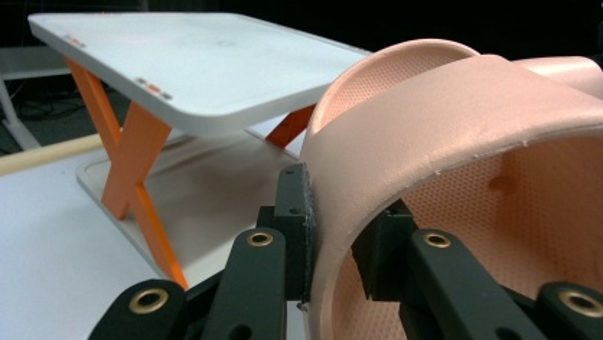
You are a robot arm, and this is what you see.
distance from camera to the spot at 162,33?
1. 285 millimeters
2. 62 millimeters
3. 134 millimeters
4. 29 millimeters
1

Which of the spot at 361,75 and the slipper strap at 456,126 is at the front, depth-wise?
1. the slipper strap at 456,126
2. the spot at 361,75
1

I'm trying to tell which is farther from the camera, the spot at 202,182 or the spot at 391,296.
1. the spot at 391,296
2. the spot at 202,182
2

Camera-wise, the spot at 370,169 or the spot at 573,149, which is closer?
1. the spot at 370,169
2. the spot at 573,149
1

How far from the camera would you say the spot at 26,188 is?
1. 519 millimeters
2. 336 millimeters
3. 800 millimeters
2

